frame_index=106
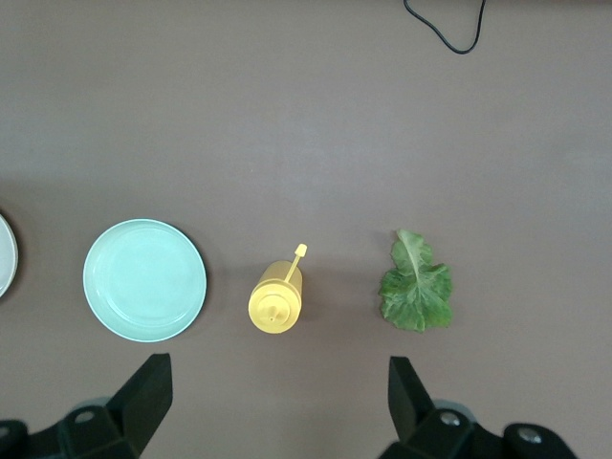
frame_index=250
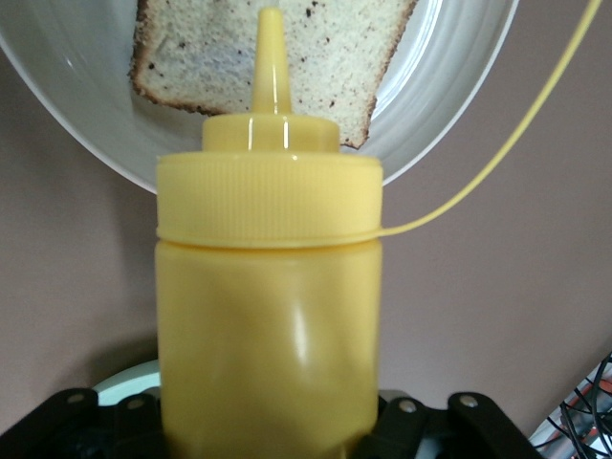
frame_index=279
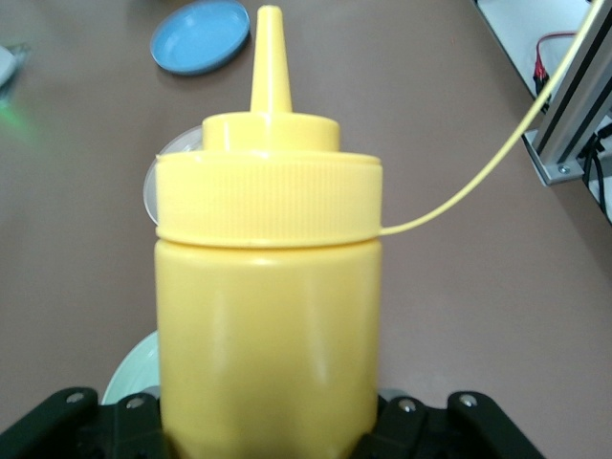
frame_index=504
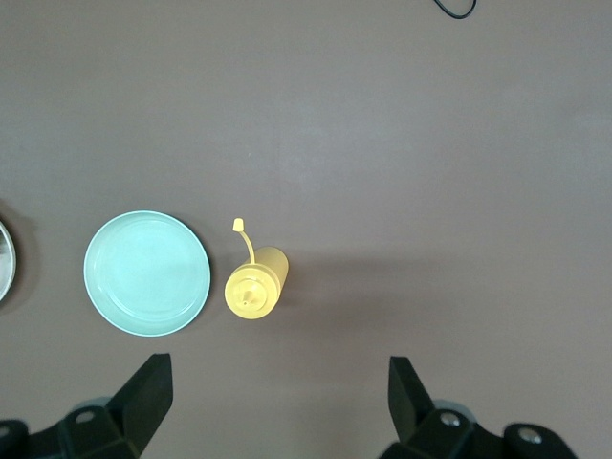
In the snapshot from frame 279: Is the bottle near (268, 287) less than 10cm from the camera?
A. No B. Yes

B

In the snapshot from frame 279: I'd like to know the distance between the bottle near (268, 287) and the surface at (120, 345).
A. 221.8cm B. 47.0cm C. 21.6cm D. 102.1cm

B

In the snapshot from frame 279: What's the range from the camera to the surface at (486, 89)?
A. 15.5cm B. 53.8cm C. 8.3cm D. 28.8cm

B

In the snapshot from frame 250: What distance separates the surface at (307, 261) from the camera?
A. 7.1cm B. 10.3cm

A

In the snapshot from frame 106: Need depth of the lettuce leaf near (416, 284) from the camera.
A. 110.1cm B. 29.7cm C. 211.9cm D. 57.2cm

D

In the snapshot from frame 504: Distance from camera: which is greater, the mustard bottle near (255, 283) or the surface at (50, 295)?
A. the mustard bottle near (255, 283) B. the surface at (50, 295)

B

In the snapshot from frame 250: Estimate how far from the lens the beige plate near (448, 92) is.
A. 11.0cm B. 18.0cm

B

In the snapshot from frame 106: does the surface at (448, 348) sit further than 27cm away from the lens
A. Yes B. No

A

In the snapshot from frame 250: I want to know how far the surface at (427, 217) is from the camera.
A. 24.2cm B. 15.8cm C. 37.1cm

A

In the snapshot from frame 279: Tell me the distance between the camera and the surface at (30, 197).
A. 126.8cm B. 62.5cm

B

